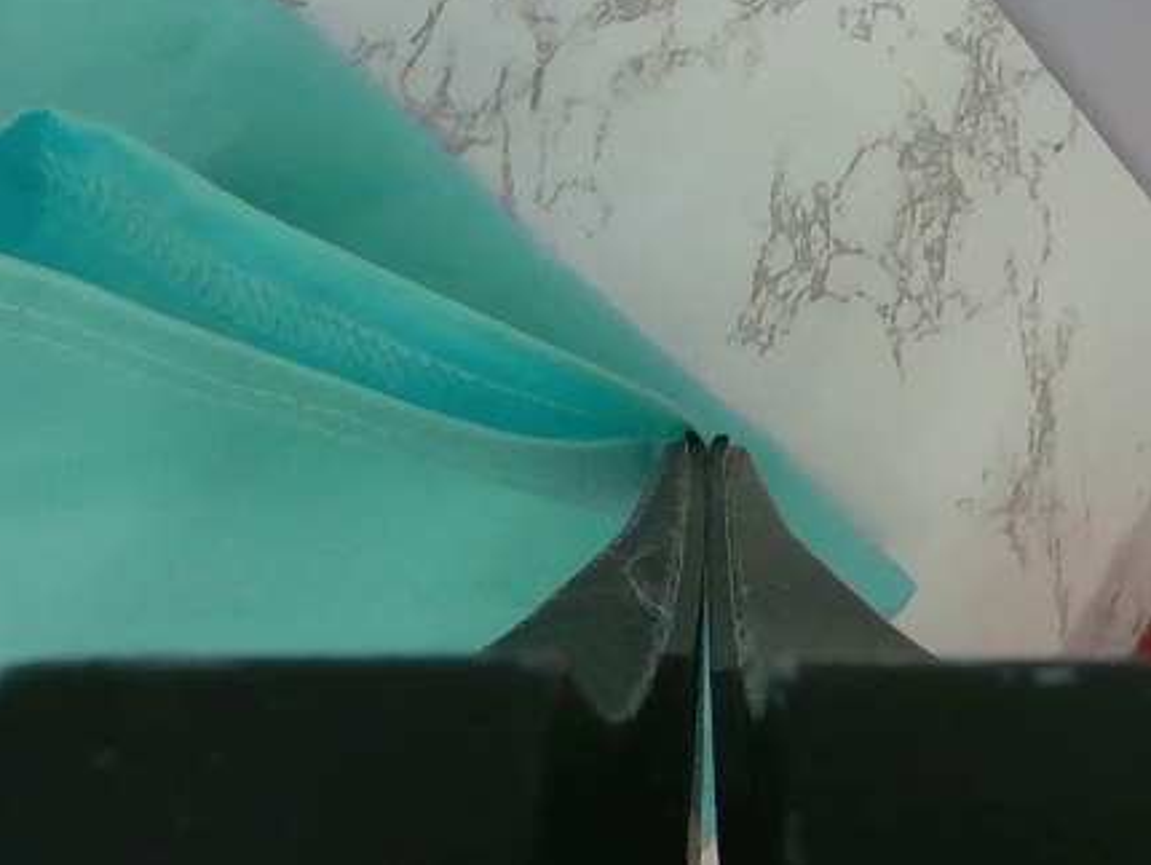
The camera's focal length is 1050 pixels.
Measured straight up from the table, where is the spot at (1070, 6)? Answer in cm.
1.9 centimeters
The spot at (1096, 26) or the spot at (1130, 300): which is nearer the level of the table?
the spot at (1130, 300)
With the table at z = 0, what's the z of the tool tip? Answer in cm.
11.0 centimeters
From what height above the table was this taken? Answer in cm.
24.5 centimeters
